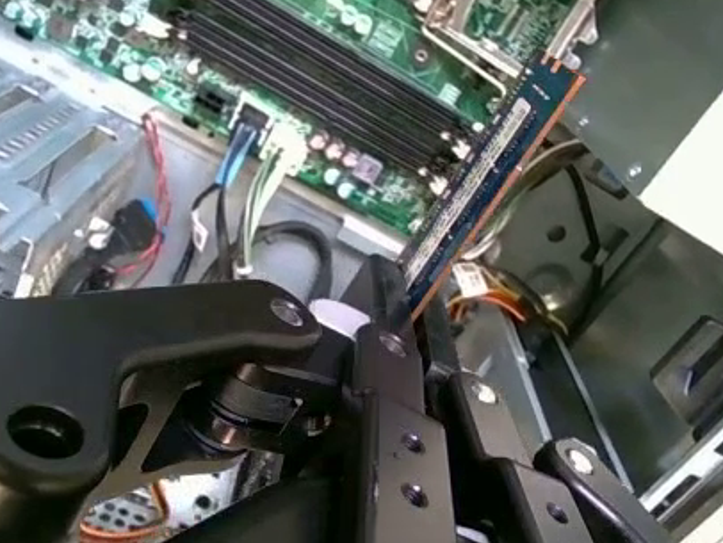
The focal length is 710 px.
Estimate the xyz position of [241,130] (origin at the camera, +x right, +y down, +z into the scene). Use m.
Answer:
(-0.055, -0.064, 0.329)

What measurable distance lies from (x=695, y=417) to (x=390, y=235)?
18.0cm

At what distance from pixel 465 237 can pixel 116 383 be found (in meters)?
0.081

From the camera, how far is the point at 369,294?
0.139 metres

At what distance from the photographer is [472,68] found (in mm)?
325

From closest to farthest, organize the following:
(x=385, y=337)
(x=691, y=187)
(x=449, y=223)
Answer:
(x=385, y=337), (x=449, y=223), (x=691, y=187)

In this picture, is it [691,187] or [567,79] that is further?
[691,187]

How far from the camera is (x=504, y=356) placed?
32.9 cm

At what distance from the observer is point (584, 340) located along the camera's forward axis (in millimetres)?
385

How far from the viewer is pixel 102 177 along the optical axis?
30.5cm

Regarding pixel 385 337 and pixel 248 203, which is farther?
pixel 248 203

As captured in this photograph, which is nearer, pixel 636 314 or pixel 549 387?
pixel 549 387

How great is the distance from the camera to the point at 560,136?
34.9 centimetres

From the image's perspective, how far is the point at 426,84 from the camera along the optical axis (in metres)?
0.341

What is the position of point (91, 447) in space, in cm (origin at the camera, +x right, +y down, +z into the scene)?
(-2.6, 1.7, 6.7)

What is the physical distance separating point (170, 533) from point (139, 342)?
27.3 cm

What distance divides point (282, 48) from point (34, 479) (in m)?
0.294

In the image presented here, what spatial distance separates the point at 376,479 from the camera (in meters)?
0.080

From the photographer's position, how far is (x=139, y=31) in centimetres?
32.9

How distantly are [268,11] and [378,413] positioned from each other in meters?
0.269

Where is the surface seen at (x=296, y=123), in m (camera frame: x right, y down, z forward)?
(-0.031, -0.070, 0.345)

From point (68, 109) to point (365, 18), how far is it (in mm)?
143

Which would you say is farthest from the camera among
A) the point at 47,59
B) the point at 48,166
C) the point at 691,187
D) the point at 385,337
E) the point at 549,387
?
the point at 47,59
